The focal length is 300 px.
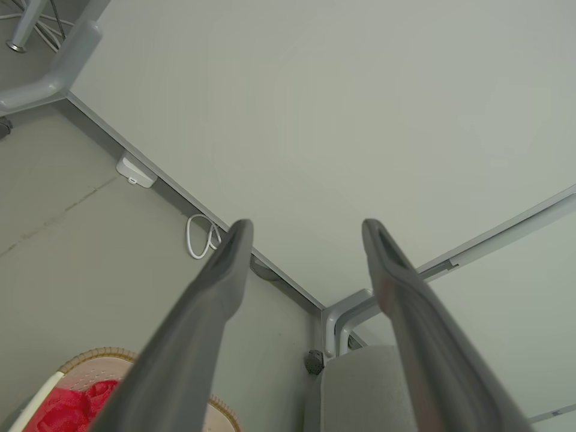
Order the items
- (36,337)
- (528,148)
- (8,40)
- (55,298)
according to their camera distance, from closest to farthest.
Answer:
(36,337), (55,298), (528,148), (8,40)

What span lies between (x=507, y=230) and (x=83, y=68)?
1.10 m

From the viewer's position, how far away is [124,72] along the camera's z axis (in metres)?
0.64

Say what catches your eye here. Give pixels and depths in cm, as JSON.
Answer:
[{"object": "basket", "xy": [95, 353], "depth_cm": 37.4}]

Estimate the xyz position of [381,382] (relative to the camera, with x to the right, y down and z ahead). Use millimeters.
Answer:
(197, 348, 601)

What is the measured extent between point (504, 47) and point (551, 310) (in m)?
0.85

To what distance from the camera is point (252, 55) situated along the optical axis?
0.59m

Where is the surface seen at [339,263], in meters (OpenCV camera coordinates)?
(0.154, 0.142, 0.866)

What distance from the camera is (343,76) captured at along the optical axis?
587mm

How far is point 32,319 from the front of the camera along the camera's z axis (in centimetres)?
48.0

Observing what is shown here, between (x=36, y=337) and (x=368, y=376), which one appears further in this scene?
(x=368, y=376)

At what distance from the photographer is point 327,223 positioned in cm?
79.2

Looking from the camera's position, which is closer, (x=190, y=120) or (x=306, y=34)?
(x=306, y=34)

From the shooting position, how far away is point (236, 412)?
25.09 inches

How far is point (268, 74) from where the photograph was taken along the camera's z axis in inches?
23.79

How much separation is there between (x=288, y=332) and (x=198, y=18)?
82.4cm

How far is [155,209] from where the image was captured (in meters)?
0.78

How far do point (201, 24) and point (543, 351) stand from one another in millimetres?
1468
